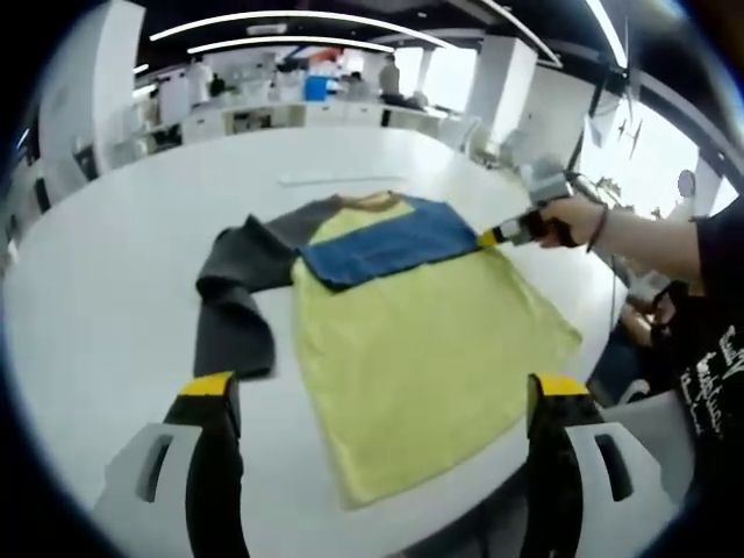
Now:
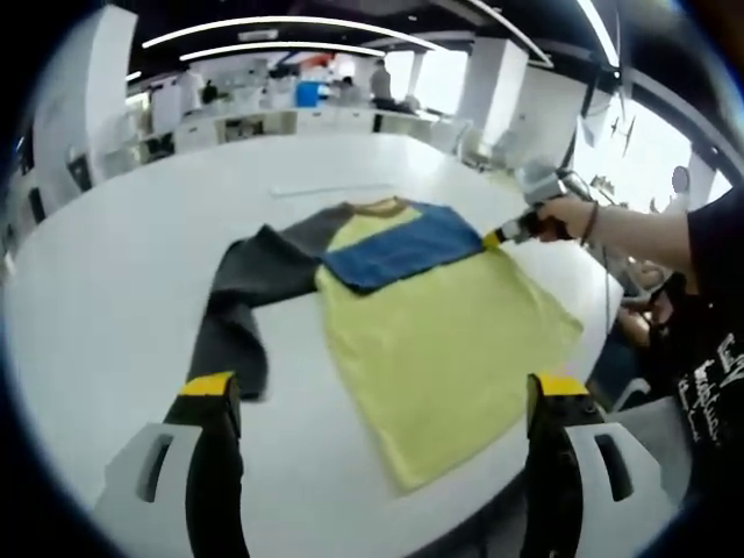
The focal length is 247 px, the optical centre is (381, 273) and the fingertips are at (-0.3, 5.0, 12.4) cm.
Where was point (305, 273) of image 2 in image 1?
[282, 266]
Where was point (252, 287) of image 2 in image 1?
[235, 277]
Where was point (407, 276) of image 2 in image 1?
[388, 273]
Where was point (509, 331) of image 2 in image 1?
[503, 335]
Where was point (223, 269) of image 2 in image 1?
[210, 258]
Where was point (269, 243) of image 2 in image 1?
[255, 234]
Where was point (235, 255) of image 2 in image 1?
[221, 244]
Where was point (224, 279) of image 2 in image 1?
[209, 268]
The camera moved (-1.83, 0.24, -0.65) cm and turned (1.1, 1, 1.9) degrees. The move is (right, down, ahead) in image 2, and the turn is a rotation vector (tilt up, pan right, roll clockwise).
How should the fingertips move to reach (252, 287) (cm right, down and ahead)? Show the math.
Same point in image 1: (235, 277)
Lens distortion: too large to triangulate
Depth ≈ 26.6 cm
Right of the camera ≈ -15.3 cm
Down from the camera ≈ 1.7 cm
From the fingertips = (right, down, depth) − fingertips = (-15.3, 1.7, 26.6) − (-0.3, 5.0, 12.4) = (-15.0, -3.3, 14.2) cm
Would the fingertips close on that exact spot? no
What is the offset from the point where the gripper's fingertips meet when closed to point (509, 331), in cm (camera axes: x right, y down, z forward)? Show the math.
Same point in image 1: (503, 335)
Lens distortion: too large to triangulate
Depth ≈ 28.4 cm
Right of the camera ≈ 16.7 cm
Down from the camera ≈ 7.6 cm
From the fingertips = (right, down, depth) − fingertips = (16.7, 7.6, 28.4) − (-0.3, 5.0, 12.4) = (17.0, 2.6, 16.0) cm
Would the fingertips close on that exact spot? no
